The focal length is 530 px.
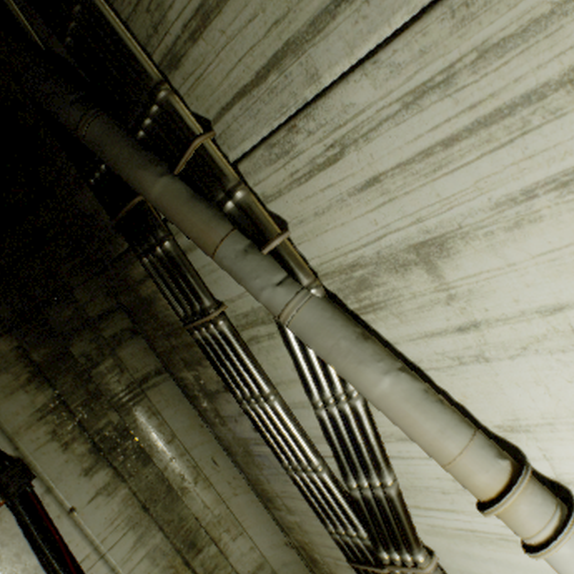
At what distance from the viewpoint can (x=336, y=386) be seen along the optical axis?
2.88 metres

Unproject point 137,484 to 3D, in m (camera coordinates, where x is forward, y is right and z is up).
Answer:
(4.53, -1.27, -1.68)

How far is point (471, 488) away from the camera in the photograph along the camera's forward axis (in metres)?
2.40

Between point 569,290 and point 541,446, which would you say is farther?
point 541,446

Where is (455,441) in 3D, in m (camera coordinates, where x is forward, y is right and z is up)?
(2.39, 0.76, -0.70)

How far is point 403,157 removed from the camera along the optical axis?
2.07 metres

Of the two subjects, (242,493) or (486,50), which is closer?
(486,50)

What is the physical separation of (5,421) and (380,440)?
288cm

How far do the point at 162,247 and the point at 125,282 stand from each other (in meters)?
0.97

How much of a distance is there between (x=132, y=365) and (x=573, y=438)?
347 cm

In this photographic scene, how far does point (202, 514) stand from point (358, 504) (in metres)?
1.97

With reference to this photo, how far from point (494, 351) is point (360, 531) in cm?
199

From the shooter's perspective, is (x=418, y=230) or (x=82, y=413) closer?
(x=418, y=230)

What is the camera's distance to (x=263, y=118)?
94.8 inches

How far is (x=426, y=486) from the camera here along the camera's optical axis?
10.1 feet

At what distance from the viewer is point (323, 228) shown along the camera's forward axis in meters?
2.53

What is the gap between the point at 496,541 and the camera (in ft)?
9.68

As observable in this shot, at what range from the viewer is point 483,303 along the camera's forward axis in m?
2.19

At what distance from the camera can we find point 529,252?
6.39ft

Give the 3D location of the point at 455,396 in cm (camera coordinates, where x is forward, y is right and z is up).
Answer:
(257, 82, -53)

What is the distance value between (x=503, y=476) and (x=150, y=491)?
3219 mm

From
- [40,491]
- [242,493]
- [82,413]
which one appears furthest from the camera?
[242,493]

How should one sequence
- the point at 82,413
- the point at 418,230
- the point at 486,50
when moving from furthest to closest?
the point at 82,413, the point at 418,230, the point at 486,50
